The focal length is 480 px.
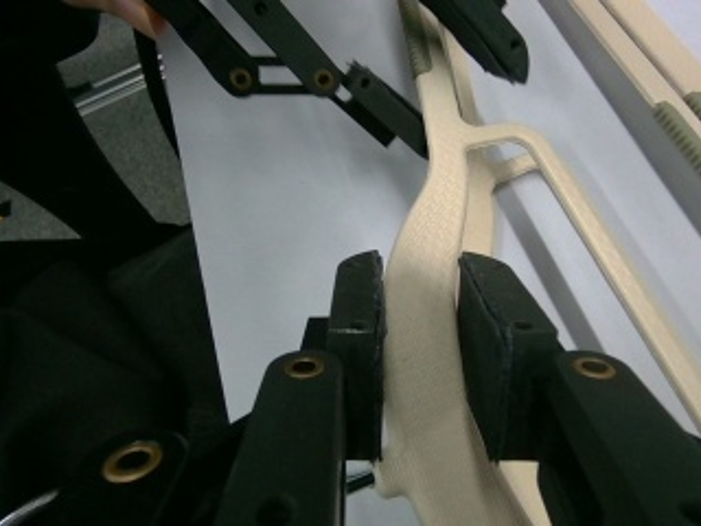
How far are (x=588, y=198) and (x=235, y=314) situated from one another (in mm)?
127

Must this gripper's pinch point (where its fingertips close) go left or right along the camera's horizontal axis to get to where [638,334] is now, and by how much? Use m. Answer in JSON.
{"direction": "right", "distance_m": 0.069}

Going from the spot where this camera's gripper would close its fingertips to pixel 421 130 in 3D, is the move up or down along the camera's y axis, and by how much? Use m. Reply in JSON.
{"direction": "up", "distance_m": 0.047}

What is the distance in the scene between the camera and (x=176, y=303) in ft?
0.908

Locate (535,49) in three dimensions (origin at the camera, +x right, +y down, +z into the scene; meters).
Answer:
(0.073, -0.084, 0.182)

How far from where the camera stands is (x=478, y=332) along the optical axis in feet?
0.259

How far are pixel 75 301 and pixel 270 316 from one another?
165 millimetres

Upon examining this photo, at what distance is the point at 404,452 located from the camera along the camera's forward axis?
0.272 feet

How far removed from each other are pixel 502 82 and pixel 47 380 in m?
0.243

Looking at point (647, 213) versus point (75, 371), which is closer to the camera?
point (647, 213)

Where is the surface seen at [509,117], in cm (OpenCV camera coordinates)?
(5.9, -5.4, 17.3)

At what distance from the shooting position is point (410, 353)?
0.088 metres

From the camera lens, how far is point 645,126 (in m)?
0.158

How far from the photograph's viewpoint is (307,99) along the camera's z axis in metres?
0.201

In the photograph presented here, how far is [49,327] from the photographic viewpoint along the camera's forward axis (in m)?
0.254

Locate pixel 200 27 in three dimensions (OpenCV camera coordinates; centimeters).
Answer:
(-4.1, -6.4, 13.1)

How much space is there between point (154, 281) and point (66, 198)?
16.9 centimetres

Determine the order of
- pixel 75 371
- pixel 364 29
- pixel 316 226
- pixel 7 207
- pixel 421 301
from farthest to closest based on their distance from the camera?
pixel 7 207 → pixel 75 371 → pixel 364 29 → pixel 316 226 → pixel 421 301

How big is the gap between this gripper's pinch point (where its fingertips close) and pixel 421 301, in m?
0.020

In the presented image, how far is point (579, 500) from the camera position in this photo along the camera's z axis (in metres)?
0.060

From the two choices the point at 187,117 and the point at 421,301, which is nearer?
the point at 421,301

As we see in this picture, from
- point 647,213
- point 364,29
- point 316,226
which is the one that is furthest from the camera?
point 364,29

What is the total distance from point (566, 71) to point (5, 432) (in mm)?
276

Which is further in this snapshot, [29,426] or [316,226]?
[29,426]

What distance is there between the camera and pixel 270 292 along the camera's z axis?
0.558 ft

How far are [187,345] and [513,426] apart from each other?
8.82 inches

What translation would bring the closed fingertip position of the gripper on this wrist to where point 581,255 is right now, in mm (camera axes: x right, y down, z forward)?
(58, -9, 36)
